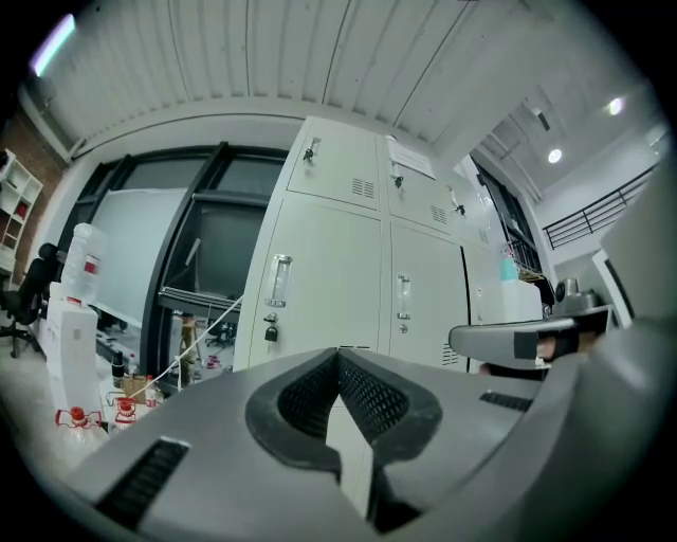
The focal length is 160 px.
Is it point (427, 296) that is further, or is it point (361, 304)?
point (427, 296)

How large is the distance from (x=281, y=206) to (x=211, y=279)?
41.72 inches

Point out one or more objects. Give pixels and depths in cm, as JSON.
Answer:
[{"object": "small padlock", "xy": [271, 332], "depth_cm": 29.1}]

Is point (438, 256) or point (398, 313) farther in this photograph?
point (438, 256)

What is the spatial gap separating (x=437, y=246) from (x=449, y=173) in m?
0.494

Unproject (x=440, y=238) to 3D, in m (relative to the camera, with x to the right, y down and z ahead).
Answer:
(0.350, -0.104, 0.480)

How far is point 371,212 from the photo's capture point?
435 millimetres

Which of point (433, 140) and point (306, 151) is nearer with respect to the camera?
point (306, 151)

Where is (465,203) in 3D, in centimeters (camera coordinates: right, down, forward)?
(59.9, -30.6, 59.1)

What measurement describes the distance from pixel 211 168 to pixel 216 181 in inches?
5.04

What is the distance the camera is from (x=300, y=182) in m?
0.408

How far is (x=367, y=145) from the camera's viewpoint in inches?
20.55

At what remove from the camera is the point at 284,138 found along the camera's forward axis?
3.788 feet

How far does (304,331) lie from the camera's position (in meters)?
0.320

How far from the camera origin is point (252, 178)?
1.250 m

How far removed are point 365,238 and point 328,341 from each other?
10.50 inches

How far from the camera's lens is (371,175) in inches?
18.80

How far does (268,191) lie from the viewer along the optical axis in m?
1.249
